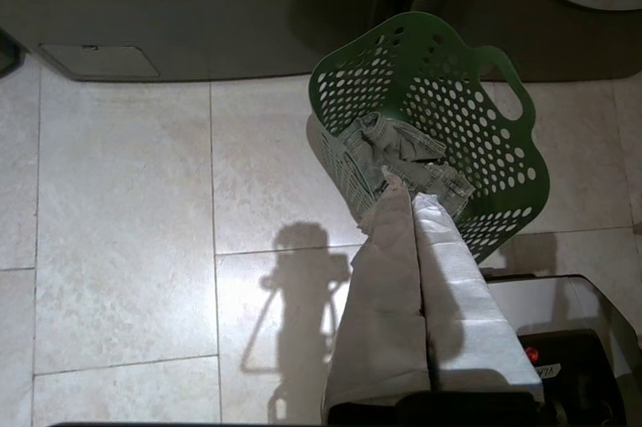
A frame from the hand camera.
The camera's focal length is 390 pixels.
To get to the floor tile, must the basket at (x=402, y=73) move right or left in the picture?
left

Please state whether the floor tile is down or up from the basket at (x=402, y=73) in the image frame.
down

